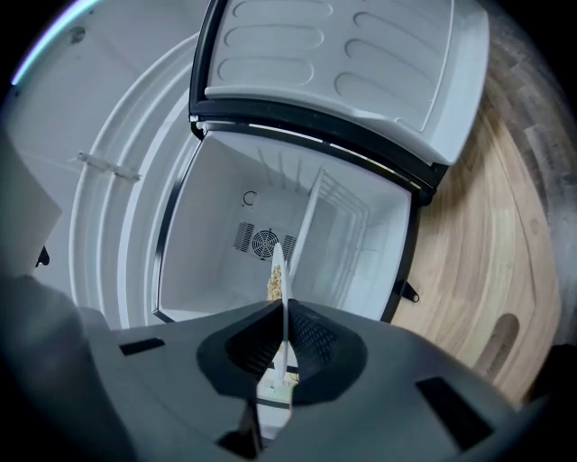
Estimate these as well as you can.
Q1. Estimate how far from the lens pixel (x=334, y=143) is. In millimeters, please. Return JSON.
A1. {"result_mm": 170}

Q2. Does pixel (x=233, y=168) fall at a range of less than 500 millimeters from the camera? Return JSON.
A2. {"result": true}

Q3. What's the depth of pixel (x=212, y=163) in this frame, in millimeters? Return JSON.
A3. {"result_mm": 246}

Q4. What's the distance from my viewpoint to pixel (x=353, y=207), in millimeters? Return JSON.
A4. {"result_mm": 340}

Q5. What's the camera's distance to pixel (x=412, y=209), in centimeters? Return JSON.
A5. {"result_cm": 20.8}

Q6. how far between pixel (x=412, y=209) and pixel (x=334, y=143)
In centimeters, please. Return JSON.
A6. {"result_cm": 19.6}

